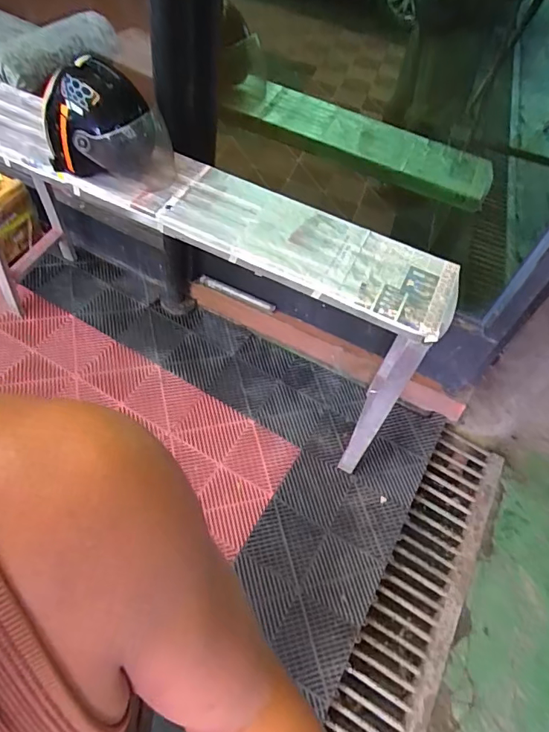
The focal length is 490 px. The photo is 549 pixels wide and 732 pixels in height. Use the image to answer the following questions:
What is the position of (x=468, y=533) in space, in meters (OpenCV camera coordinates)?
(0.602, 0.521, 1.520)

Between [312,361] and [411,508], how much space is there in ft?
1.951

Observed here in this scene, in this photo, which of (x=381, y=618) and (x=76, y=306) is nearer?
(x=381, y=618)

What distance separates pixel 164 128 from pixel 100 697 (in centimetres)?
134.8

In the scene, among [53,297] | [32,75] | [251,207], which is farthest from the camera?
[53,297]

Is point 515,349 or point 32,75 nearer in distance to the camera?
point 32,75

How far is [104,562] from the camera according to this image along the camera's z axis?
8.04 inches

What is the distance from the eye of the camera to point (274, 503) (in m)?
1.493

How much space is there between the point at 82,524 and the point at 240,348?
5.192 ft

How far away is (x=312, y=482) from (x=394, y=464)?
287 millimetres

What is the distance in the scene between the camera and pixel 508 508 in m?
1.578

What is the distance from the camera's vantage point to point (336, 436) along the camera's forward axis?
63.97 inches

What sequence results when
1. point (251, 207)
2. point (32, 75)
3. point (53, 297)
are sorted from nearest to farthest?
point (251, 207) → point (32, 75) → point (53, 297)

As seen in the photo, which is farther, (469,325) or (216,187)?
(469,325)

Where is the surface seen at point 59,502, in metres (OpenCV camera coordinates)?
(-0.087, 0.055, 0.198)

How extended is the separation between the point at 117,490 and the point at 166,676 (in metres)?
0.119

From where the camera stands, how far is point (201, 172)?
49.39 inches

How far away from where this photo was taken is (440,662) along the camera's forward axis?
1311 millimetres

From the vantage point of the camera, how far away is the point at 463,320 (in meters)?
1.437

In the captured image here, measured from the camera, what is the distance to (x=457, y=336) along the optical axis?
1.459 metres

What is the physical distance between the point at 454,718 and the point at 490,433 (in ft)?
2.862

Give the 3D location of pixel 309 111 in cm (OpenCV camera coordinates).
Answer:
(10.5, -75.5, 144.8)

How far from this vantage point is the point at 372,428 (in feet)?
4.435
